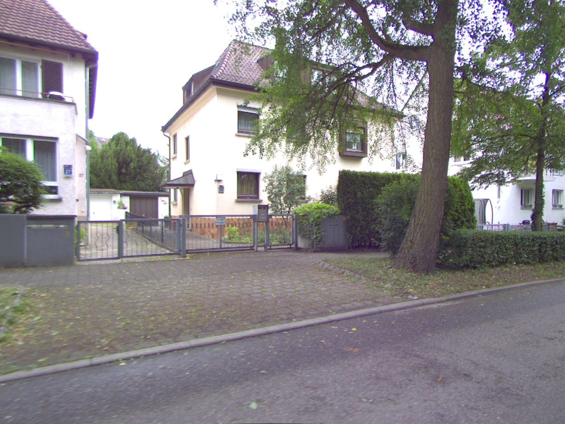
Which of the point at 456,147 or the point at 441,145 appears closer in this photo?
the point at 441,145

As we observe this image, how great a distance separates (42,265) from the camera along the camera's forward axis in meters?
7.60

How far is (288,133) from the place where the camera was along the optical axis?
8.97m

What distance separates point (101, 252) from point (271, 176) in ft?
24.3

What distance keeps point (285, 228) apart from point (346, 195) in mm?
3322

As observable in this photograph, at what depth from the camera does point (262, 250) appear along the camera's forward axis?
1128cm

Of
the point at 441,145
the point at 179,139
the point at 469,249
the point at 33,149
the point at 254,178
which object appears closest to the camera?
the point at 441,145

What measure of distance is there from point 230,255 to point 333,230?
3900mm

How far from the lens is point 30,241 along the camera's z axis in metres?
7.65

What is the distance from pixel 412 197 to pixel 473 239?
5.76ft

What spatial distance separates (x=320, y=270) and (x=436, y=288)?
237cm

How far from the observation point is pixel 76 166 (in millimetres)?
12632

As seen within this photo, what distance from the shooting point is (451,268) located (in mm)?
8018

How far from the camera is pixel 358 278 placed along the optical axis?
7.03 m

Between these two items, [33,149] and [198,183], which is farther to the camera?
[198,183]

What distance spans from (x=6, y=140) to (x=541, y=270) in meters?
15.9

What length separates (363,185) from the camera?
12665 millimetres

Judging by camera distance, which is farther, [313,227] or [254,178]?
[254,178]

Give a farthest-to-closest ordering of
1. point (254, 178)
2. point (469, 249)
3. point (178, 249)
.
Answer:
1. point (254, 178)
2. point (178, 249)
3. point (469, 249)

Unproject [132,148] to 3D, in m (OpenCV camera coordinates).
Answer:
(-15.61, -6.32, 36.03)

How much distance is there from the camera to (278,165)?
16.3 metres

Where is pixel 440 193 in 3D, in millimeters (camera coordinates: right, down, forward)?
(3230, -374, 7202)

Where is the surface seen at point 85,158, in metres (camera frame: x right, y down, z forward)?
(-7.39, -1.92, 12.93)
